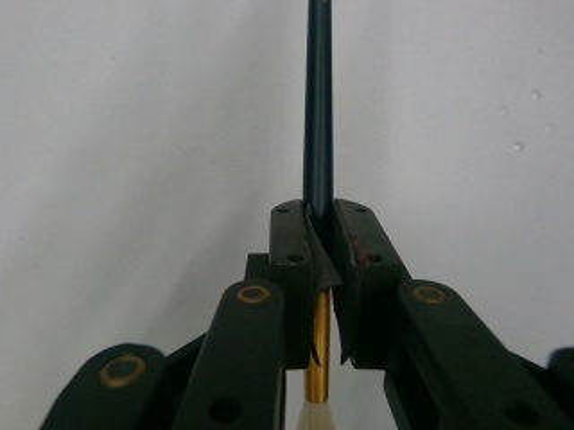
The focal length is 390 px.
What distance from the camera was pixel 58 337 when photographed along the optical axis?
0.482 ft

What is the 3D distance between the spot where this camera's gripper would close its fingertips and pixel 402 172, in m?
0.061

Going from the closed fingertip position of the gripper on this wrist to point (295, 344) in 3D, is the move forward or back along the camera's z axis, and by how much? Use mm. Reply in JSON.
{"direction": "back", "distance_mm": 35}

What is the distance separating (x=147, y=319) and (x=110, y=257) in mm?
28

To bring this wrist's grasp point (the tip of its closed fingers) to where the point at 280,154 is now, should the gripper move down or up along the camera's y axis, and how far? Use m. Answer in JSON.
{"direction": "up", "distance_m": 0.031}

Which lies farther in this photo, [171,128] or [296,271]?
[171,128]

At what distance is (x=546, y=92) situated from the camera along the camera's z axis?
0.158 metres

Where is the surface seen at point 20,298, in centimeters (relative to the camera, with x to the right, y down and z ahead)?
(-10.3, 3.2, 14.7)

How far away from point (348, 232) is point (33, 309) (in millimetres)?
129

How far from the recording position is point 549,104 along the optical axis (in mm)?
158

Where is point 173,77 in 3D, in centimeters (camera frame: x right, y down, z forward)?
(-4.6, -5.5, 15.5)

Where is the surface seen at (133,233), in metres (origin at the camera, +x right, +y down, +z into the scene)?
(-0.060, 0.007, 0.150)

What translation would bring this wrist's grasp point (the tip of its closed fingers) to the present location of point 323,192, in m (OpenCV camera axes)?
(0.002, -0.014, -0.008)

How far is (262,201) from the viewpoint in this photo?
153 mm

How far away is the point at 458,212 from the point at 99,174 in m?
0.142

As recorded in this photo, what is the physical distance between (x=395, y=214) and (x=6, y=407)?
0.167 metres

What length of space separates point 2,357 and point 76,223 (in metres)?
0.058

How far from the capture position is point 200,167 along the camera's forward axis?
0.153 metres

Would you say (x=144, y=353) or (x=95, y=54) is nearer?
(x=144, y=353)

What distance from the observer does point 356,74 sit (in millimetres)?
157

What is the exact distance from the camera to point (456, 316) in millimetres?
67

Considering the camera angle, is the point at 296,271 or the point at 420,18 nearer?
the point at 296,271

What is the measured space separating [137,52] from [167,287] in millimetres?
95

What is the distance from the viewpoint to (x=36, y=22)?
155mm

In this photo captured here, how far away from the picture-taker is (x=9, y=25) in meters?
0.154
